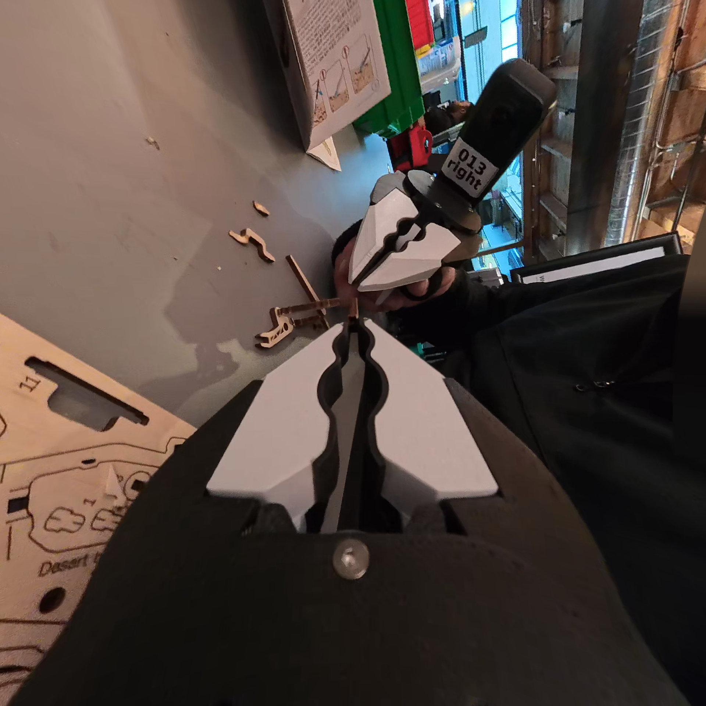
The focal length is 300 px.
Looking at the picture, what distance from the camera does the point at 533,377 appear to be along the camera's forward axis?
325 millimetres

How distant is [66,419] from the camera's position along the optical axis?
76 millimetres

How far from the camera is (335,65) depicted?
0.217 m

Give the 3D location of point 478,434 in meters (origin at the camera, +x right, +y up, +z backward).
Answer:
(0.032, -0.021, -0.076)

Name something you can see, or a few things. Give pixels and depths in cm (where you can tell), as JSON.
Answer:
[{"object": "laser-cut wooden sheet", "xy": [57, 458], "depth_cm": 7.3}, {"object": "instruction booklet", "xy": [336, 57], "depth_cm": 21.4}, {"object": "toothed assembly", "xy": [290, 321]}, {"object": "grey table", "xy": [114, 191], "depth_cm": 10.1}]

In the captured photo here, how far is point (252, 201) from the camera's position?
0.174 meters

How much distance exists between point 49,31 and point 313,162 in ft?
0.672

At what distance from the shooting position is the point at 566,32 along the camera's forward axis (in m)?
4.327

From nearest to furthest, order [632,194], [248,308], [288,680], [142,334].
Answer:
[288,680], [142,334], [248,308], [632,194]

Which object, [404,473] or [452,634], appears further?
[404,473]

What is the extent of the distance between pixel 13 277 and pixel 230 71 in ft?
0.586

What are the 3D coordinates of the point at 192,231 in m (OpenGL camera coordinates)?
(-0.070, 0.053, -0.128)

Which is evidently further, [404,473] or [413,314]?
[413,314]

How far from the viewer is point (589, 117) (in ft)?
11.042

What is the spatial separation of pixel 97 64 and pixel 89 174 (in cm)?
4.4

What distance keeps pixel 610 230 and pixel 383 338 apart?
4884 mm

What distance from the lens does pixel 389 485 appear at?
0.070 meters

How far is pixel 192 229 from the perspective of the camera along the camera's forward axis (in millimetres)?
129
